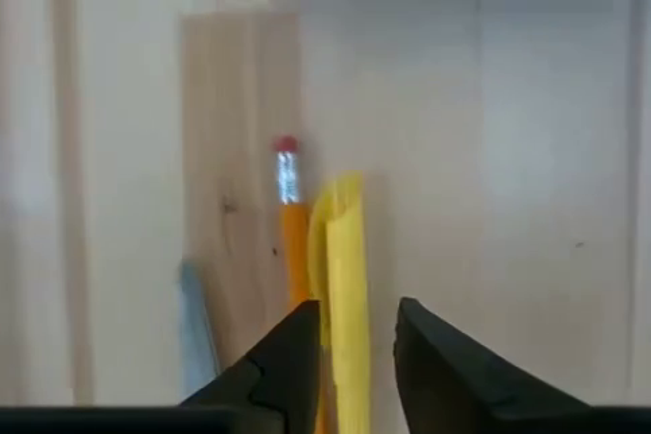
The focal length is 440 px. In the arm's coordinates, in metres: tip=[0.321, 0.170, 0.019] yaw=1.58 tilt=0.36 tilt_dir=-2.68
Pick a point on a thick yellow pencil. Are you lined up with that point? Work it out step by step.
Thick yellow pencil: at (345, 310)
Going straight down, the gripper lands at: (358, 308)
Error right in the picture ~ -0.004 m
Error up in the picture ~ -0.001 m
Picture right, in the arm's axes = (cos(yaw), sin(yaw)) = (cos(1.58), sin(1.58)) = (-0.009, 1.000)
Picture up, in the arm's axes = (-sin(yaw), cos(yaw)) = (-1.000, -0.009)
Move = error right * picture right + error up * picture up = -0.004 * (-0.009, 1.000) + (-0.001) * (-1.000, -0.009) = (0.001, -0.004) m
Goal = tip + move = (0.321, 0.170) + (0.001, -0.004) = (0.322, 0.166) m
Length of the move = sqrt(0.001**2 + (-0.004)**2) = 0.004 m
Lined up (within 0.02 m)? 0.004 < 0.02, so yes
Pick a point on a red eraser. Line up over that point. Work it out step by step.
Red eraser: at (286, 144)
Going straight down, the gripper lands at: (358, 308)
Error right in the picture ~ -0.023 m
Error up in the picture ~ 0.047 m
Picture right, in the arm's axes = (cos(yaw), sin(yaw)) = (cos(1.58), sin(1.58)) = (-0.009, 1.000)
Picture up, in the arm's axes = (-sin(yaw), cos(yaw)) = (-1.000, -0.009)
Move = error right * picture right + error up * picture up = -0.023 * (-0.009, 1.000) + 0.047 * (-1.000, -0.009) = (-0.047, -0.023) m
Goal = tip + move = (0.321, 0.170) + (-0.047, -0.023) = (0.274, 0.147) m
Length of the move = sqrt((-0.047)**2 + (-0.023)**2) = 0.052 m
Lined up to begin with (within 0.02 m)? 0.052 >= 0.02, so no
